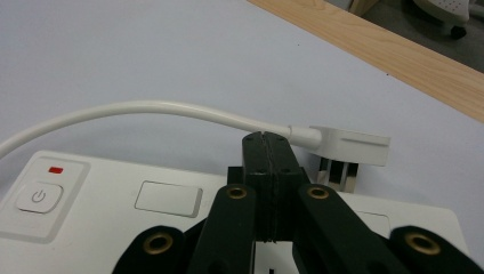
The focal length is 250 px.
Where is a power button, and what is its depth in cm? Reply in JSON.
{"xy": [39, 196], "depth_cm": 11.4}
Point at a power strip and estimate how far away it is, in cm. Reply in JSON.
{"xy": [82, 202], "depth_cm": 11.4}
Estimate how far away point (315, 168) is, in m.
0.154
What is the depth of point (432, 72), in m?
0.238
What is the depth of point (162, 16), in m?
0.237
